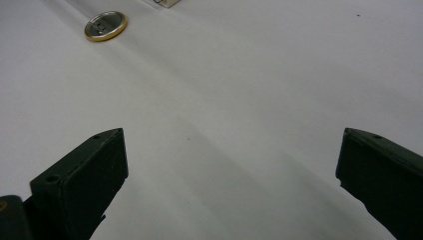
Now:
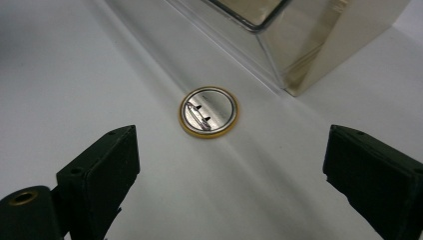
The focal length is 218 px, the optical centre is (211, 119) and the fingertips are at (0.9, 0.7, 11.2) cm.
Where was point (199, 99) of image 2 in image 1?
[99, 20]
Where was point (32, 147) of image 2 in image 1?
out of view
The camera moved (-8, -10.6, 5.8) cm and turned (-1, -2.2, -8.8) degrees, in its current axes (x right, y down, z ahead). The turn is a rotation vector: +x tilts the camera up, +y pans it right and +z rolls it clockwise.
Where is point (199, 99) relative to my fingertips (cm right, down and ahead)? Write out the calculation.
Match in image 1: (99, 20)
Lens distortion: small
Without the rotation = (99, 20) rotated by (1, 2.2, 8.8) degrees = (125, 2)
Disparity in y = 2 - 99 = -97 px
Pixels from centre = 2 - 119 = -117 px
Depth = (focal length × move down - pixels from centre × move ahead) / disparity = (218 × (-10.6) - (-117) × 5.8) / (-97) = (-2310.8 - (-678.6)) / (-97) = -1632.2 / (-97) = 16.8 cm
Right of the camera = (x - centre x) × depth / focal length = (199 - 211) × 16.8 / 218 = -0.9 cm
Down from the camera = (y - centre y) × depth / focal length = (99 - 119) × 16.8 / 218 = -1.5 cm
Offset = (right, down, depth) - fingertips = (-0.9, -1.5, 16.8) - (0.9, 0.7, 11.2) = (-1.8, -2.2, 5.6) cm
Between the fingers? no
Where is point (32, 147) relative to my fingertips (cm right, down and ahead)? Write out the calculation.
Match in image 1: out of view, so can't triangulate
Depth ≈ 15.7 cm
Right of the camera = (x - centre x) × depth / focal length = (32 - 211) × 15.7 / 218 = -12.9 cm
Down from the camera = (y - centre y) × depth / focal length = (147 - 119) × 15.7 / 218 = 2.0 cm
Offset = (right, down, depth) - fingertips = (-12.9, 2.0, 15.7) - (0.9, 0.7, 11.2) = (-13.8, 1.3, 4.5) cm
Between the fingers? no
